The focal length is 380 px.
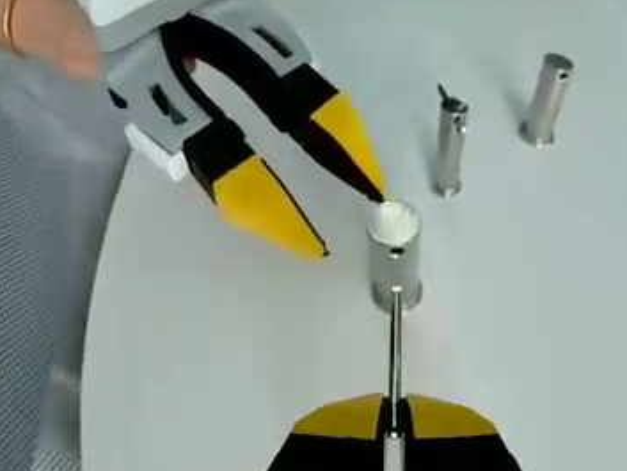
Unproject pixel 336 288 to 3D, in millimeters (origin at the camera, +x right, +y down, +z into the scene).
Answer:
(12, 27, 193)

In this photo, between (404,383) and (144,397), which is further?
(144,397)

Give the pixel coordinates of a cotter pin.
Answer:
(391, 343)

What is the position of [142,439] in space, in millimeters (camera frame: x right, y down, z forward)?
(-96, 108, 167)

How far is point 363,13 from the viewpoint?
35.8 centimetres

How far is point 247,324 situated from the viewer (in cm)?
19.2

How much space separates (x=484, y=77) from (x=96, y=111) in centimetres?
34.1

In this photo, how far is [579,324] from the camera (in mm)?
151

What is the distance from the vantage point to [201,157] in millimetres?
135

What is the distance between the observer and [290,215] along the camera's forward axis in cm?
13.7

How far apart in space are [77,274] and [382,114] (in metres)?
0.279

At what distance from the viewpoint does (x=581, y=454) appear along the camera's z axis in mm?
118

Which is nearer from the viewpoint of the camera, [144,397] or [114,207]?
[144,397]

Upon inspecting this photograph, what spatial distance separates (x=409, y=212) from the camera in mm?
130

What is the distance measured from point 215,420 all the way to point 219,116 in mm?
140

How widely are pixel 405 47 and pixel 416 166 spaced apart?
0.151 metres

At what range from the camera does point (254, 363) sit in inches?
7.09

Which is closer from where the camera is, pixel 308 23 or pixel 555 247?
pixel 555 247
